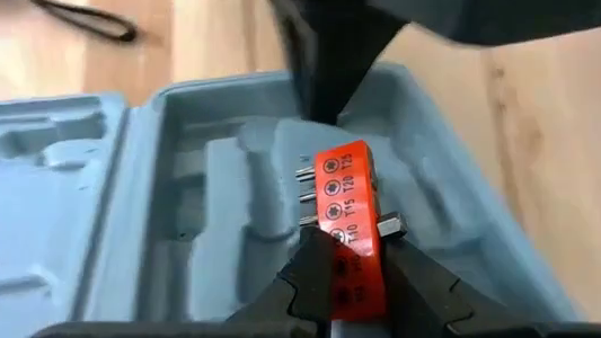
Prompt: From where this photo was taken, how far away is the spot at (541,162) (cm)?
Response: Roughly 18.9 centimeters.

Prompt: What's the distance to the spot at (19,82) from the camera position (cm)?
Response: Roughly 18.5 centimeters.

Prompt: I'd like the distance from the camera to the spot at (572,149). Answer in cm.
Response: Roughly 19.2 centimeters.

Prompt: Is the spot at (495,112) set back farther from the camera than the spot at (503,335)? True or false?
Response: True.

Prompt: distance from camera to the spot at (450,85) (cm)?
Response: Roughly 19.7 centimeters.

